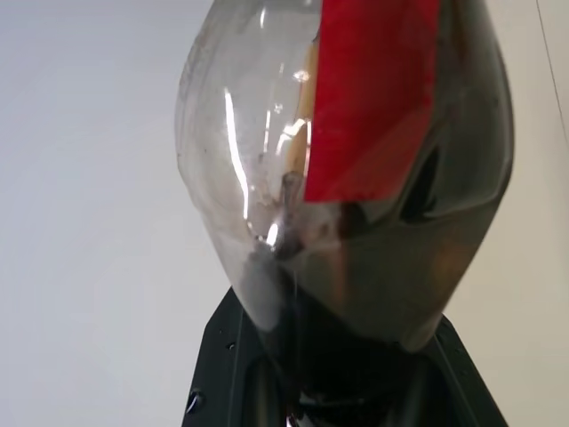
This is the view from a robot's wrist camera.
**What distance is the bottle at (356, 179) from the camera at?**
Approximately 57 millimetres

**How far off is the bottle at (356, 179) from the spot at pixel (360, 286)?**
Approximately 19 millimetres

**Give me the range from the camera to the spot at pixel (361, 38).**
Approximately 50 millimetres

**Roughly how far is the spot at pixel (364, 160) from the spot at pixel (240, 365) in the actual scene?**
Approximately 41 millimetres

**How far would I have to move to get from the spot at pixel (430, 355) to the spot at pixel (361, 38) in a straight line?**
Approximately 59 millimetres

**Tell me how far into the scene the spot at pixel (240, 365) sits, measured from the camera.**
Approximately 62 millimetres

